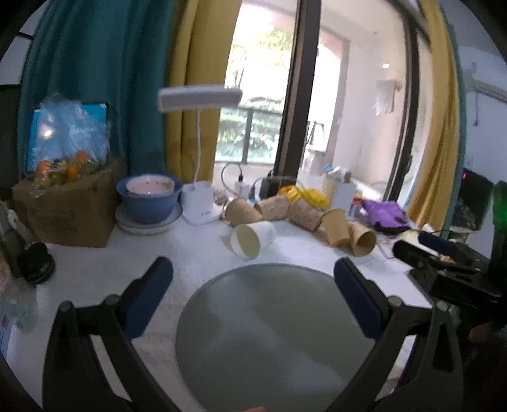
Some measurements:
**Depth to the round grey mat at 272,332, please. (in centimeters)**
22.6

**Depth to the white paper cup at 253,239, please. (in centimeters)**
35.9

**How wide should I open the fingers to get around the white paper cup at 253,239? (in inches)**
2.6

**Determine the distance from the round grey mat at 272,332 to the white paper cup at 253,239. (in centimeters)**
17.6

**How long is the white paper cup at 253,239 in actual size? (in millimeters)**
95

